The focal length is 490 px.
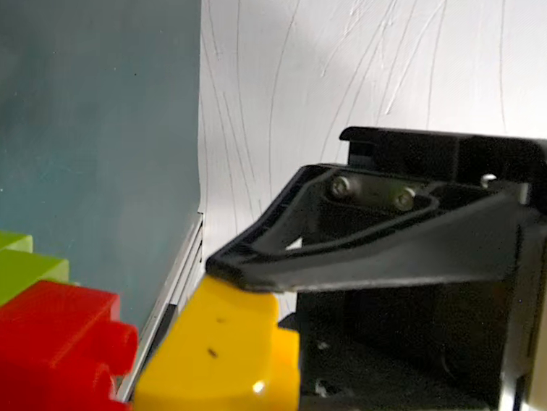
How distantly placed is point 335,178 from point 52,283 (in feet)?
0.361

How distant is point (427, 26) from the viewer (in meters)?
0.619

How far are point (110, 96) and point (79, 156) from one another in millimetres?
55

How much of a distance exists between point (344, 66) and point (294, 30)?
0.071 m

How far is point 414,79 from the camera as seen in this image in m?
0.638

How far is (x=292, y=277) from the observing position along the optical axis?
13.1 cm

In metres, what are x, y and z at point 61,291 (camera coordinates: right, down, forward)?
(-0.044, 0.017, 0.095)

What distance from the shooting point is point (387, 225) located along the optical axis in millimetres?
151

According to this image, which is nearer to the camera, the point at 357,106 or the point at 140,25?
the point at 140,25

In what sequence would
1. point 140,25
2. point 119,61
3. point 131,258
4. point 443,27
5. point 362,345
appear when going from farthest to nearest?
point 443,27
point 131,258
point 140,25
point 119,61
point 362,345

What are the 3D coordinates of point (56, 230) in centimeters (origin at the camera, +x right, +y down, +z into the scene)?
(-10.6, 1.2, 22.5)

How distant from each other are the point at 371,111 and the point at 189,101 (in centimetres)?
23.2

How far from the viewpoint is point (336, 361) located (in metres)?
0.172

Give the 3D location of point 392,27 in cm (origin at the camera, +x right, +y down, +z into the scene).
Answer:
(12.6, -19.2, 61.7)

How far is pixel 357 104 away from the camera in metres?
0.645

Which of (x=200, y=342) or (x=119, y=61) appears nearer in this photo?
(x=200, y=342)

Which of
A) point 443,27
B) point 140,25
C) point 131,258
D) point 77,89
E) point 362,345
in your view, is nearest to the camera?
point 362,345

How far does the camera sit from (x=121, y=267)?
342mm

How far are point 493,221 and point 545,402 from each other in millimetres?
59

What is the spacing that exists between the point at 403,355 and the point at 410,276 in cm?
4.2

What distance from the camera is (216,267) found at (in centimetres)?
12.9

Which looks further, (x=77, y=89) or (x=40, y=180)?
(x=77, y=89)

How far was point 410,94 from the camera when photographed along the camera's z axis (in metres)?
0.644
